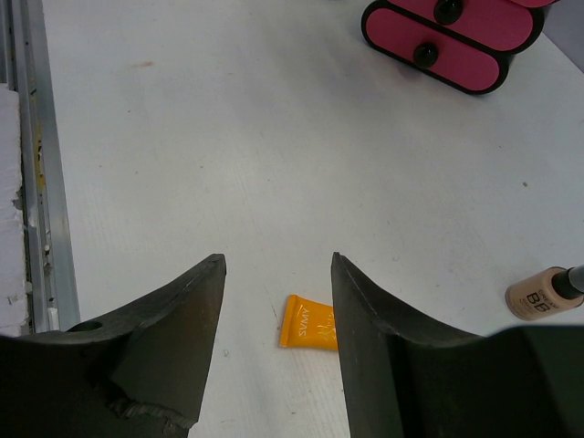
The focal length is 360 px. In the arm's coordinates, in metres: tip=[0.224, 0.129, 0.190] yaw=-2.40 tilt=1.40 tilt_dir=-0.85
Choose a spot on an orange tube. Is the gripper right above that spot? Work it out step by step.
Orange tube: pixel (308, 319)
Where the gripper would land: (257, 344)
Gap right in the picture ≈ 0.041 m
Gap up in the picture ≈ 0.018 m
Picture right, in the arm's axes = (cos(yaw), sin(yaw)) = (cos(-2.40), sin(-2.40)) = (-0.737, -0.675)
Picture up, in the arm's axes = (-sin(yaw), cos(yaw)) = (0.675, -0.737)
Move = gap right × picture right + gap up × picture up = 0.041 × (-0.737, -0.675) + 0.018 × (0.675, -0.737) = (-0.018, -0.041) m
Target = tip + move = (0.224, 0.129) + (-0.018, -0.041) = (0.206, 0.088) m
Distance to move = √((-0.018)² + (-0.041)²) = 0.045 m
Lined up (within 0.02 m)? 0.045 ≥ 0.02, so no
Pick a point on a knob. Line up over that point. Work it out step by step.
Knob: pixel (449, 14)
Where the gripper would land: (257, 344)
Gap right in the picture ≈ 0.185 m
Gap up in the picture ≈ 0.332 m
Picture right, in the arm's axes = (cos(yaw), sin(yaw)) = (cos(-2.40), sin(-2.40)) = (-0.737, -0.675)
Picture up, in the arm's axes = (-sin(yaw), cos(yaw)) = (0.675, -0.737)
Move = gap right × picture right + gap up × picture up = 0.185 × (-0.737, -0.675) + 0.332 × (0.675, -0.737) = (0.088, -0.370) m
Target = tip + move = (0.224, 0.129) + (0.088, -0.370) = (0.312, -0.241) m
Distance to move = √(0.088² + (-0.370)²) = 0.380 m
Already lined up (within 0.02 m)? 0.380 ≥ 0.02, so no
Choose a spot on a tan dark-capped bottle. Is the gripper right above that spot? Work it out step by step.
Tan dark-capped bottle: pixel (554, 291)
Where the gripper would land: (257, 344)
Gap right in the picture ≈ 0.241 m
Gap up in the picture ≈ 0.038 m
Picture right, in the arm's axes = (cos(yaw), sin(yaw)) = (cos(-2.40), sin(-2.40)) = (-0.737, -0.675)
Picture up, in the arm's axes = (-sin(yaw), cos(yaw)) = (0.675, -0.737)
Move = gap right × picture right + gap up × picture up = 0.241 × (-0.737, -0.675) + 0.038 × (0.675, -0.737) = (-0.152, -0.191) m
Target = tip + move = (0.224, 0.129) + (-0.152, -0.191) = (0.072, -0.062) m
Distance to move = √((-0.152)² + (-0.191)²) = 0.244 m
Lined up (within 0.02 m)? 0.244 ≥ 0.02, so no
